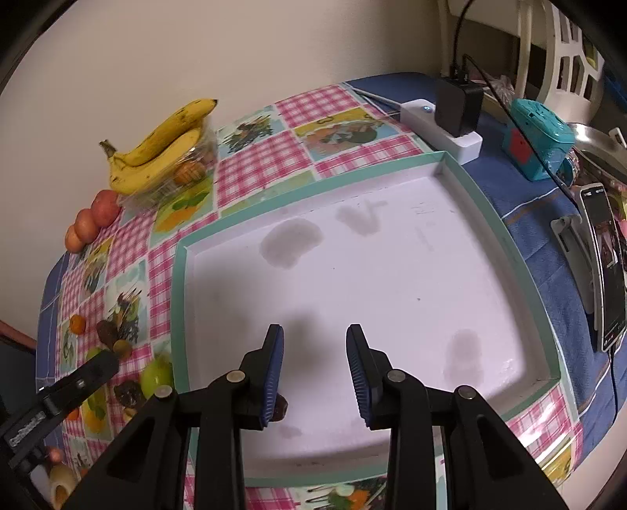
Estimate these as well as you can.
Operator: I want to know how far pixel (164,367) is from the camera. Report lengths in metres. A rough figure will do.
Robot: About 0.18 m from the camera.
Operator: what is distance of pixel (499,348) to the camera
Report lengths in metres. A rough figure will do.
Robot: 0.14 m from the camera.
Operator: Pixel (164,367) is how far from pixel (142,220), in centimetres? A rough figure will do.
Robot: Approximately 26 cm.
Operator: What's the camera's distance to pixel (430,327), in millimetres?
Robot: That's 159 mm.
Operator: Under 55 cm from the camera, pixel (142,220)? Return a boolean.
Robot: true
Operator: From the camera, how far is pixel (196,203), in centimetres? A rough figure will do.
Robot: Maybe 28 cm.
